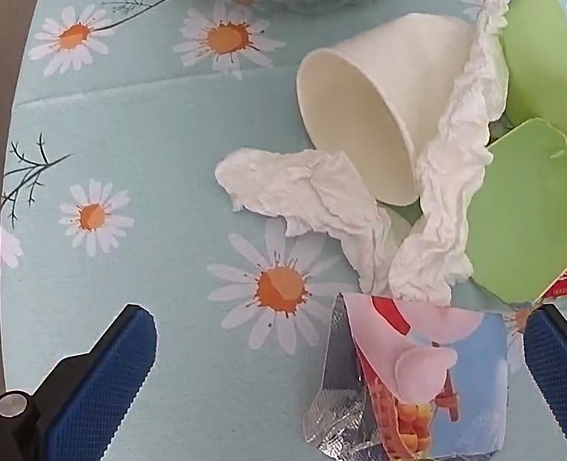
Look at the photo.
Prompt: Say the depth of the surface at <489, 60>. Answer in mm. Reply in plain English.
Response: It's 171 millimetres away.

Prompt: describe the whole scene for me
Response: A light blue-green daisy-print cloth has some litter on it, mostly towards the right. There's a white cup on its side, twisted white tissue, green cup-like items and a crumpled foil packet with a colourful picture. Dark blue gripper fingers show at the lower left and right edges.

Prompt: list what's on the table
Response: A white cup, crumpled white tissue, green cup-like items and a colourful foil packet.

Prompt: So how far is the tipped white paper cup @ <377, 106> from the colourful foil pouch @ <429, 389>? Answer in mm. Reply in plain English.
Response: 120 millimetres or so.

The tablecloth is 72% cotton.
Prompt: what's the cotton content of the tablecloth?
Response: 72% cotton

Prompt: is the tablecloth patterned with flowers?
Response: Yes, with daisies.

